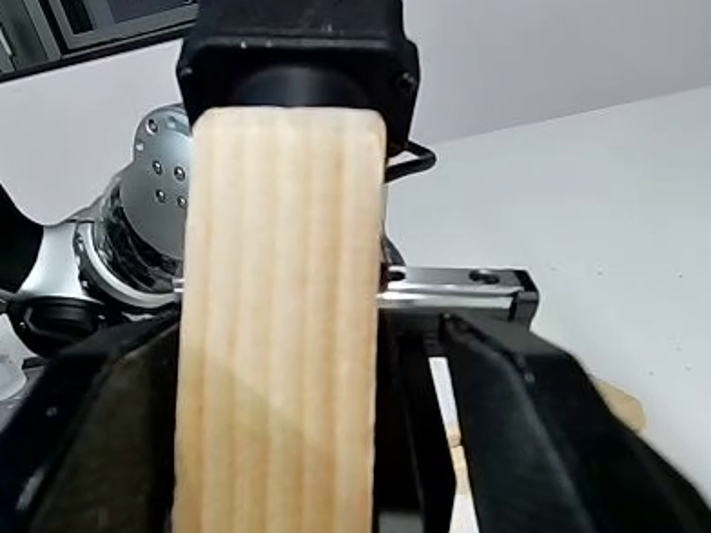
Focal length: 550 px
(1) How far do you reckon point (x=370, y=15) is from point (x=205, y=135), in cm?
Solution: 3.9 cm.
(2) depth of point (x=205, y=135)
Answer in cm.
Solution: 7.9 cm.
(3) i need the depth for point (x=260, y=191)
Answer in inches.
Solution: 3.1 in.
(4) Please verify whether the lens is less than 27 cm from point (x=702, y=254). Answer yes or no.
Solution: No.
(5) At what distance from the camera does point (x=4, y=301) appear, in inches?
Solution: 11.4 in.
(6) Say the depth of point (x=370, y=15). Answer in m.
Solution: 0.098 m.
